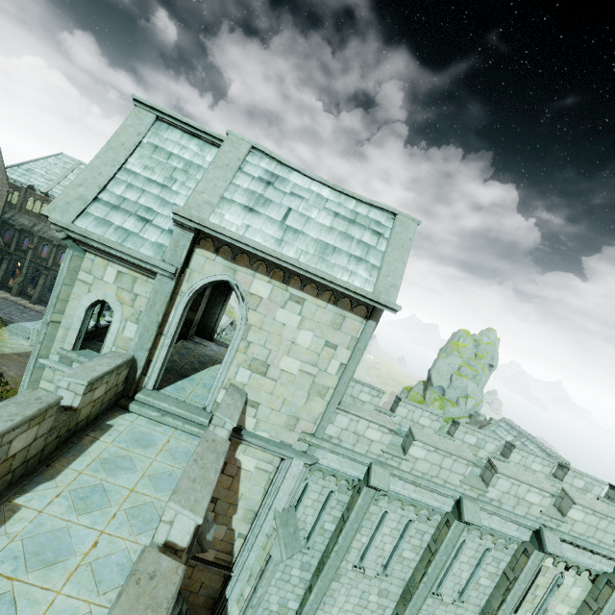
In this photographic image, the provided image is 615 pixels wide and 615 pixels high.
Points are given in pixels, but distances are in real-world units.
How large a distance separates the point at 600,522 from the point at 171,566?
14.8 meters

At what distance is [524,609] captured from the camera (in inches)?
462

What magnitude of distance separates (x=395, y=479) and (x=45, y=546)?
928 centimetres

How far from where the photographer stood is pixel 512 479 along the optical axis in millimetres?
10664

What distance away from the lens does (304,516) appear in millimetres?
10742

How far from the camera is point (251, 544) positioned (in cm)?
1032

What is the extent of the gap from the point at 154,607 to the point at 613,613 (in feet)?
55.3

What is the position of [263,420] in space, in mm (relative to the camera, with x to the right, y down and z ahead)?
(-1419, 3663, 9977)

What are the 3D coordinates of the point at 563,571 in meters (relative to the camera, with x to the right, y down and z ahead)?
(9.64, 9.93, 11.58)

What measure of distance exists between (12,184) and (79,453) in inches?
2087

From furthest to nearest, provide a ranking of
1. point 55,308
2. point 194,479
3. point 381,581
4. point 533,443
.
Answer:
point 533,443 → point 381,581 → point 55,308 → point 194,479

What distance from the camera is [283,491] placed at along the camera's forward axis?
10.0m

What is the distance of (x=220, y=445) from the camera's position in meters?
6.79

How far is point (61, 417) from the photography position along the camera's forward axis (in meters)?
6.70

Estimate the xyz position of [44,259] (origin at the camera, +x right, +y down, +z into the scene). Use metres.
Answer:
(-35.98, -6.51, 42.09)

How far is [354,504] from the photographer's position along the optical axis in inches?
404

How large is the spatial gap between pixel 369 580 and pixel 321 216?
13015mm

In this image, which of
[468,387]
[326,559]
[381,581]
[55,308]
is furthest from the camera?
[468,387]

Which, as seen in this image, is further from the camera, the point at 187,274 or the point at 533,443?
the point at 533,443

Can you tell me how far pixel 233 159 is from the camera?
917cm

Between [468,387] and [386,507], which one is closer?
[386,507]

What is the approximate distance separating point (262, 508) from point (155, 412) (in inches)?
191

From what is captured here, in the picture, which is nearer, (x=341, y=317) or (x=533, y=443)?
(x=341, y=317)
